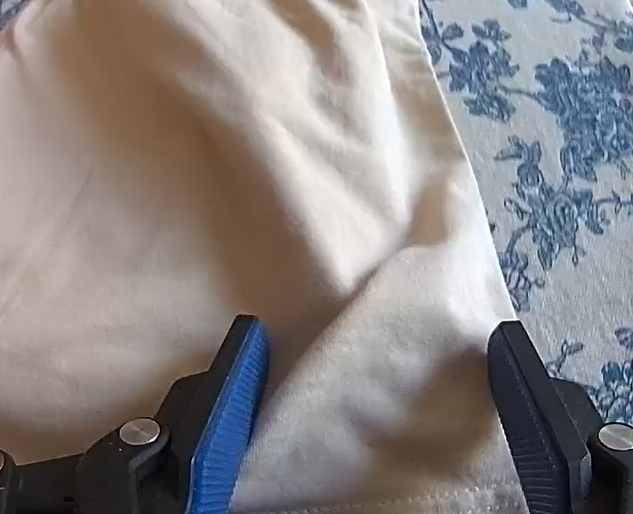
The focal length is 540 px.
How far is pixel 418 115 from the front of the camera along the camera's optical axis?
0.547 ft

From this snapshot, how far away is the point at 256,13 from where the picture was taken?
0.608 feet

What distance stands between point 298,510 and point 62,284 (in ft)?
0.283

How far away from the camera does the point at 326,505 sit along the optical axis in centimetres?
10.5

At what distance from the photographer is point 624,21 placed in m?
0.210

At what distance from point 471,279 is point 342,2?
0.390 feet

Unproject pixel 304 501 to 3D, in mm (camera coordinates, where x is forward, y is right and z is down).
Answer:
(105, -3, 51)

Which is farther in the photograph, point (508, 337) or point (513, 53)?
point (513, 53)

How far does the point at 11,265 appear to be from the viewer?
0.144 meters

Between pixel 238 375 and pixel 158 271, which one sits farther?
pixel 158 271

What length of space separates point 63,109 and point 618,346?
0.210 m

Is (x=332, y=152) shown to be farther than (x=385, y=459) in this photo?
Yes

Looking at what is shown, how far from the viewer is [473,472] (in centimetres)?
10.7

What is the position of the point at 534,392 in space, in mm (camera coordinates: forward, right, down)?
(89, 38, 25)

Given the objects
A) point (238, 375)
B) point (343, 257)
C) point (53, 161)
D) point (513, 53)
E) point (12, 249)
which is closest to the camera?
point (238, 375)

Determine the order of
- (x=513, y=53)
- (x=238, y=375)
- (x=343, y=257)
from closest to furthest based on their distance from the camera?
(x=238, y=375) → (x=343, y=257) → (x=513, y=53)

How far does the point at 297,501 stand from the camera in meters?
0.105

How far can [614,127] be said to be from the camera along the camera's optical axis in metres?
0.174

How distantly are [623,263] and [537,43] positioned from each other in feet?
0.376

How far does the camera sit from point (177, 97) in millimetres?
166

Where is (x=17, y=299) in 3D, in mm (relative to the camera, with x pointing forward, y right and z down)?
(135, -83, 14)

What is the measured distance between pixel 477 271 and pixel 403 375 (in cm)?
3.6

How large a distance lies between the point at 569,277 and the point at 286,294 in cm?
8.1
